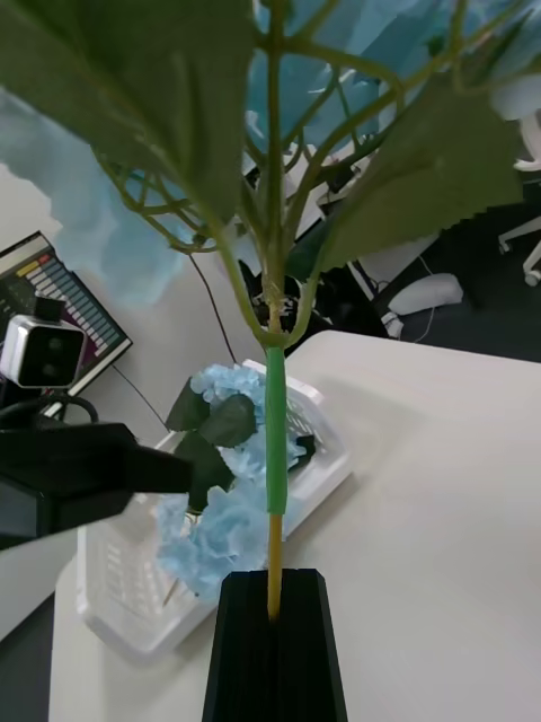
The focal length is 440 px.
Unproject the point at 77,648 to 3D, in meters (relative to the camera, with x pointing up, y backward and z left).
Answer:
(-0.411, -0.630, 0.270)

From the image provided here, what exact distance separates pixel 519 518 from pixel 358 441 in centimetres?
24.1

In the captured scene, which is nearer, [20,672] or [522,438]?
[522,438]

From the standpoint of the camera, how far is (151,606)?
0.58 meters

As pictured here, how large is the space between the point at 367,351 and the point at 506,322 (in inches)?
52.11

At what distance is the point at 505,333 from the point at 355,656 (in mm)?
1686

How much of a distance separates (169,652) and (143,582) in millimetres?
127

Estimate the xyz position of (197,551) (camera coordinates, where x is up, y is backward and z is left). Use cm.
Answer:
(-19.8, -46.3, 7.0)

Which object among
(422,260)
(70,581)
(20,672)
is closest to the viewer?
(70,581)

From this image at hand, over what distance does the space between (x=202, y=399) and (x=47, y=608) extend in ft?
7.29

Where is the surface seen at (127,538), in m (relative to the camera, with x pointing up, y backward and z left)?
(-0.284, -0.710, 0.221)

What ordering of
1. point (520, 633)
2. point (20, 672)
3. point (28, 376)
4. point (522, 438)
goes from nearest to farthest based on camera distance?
point (28, 376) < point (520, 633) < point (522, 438) < point (20, 672)

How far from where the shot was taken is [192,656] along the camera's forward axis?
49.6cm

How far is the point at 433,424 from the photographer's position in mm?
552

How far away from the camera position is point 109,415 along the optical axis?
2.20m

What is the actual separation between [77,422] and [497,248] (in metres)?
2.31

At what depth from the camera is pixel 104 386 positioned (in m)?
2.16

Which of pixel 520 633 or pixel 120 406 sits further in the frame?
pixel 120 406

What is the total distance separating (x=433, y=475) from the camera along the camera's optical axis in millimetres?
491

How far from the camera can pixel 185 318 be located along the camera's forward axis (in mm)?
2273

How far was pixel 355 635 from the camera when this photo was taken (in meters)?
0.40

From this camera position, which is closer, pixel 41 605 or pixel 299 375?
pixel 299 375

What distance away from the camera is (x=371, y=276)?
2.64 meters
